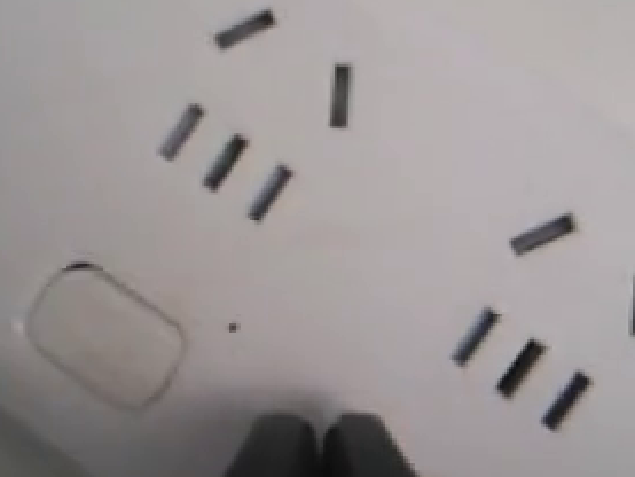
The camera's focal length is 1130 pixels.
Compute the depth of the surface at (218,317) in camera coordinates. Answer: 13.2 cm
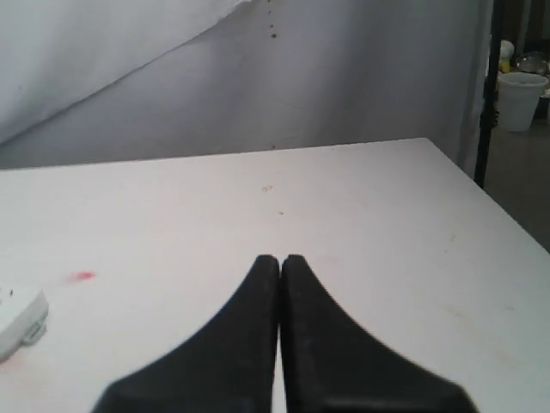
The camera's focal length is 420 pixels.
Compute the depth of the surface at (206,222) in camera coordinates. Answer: 50.4 cm
